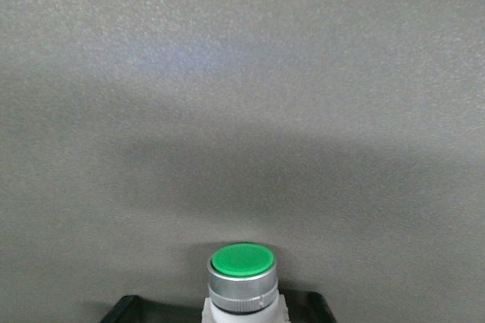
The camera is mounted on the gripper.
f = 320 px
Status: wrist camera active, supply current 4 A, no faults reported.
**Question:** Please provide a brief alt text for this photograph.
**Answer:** Green button before a grey surface

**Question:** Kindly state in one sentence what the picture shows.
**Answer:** The picture shows a round green push button with a metallic-looking collar at the bottom of the frame, against a largely empty grey surface.

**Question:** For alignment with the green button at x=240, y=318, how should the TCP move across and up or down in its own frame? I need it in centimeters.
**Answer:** right: 0.9 cm, up: 2.1 cm

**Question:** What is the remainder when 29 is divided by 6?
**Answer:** The remainder is 5.

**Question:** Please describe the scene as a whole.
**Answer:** A plain, finely speckled grey surface fills most of the view, with soft shadows across it. At the bottom edge there is a round green button with a silver-coloured ring, set on a white base. Black parts are partly visible on either side of it.

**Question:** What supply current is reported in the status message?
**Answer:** 4 A

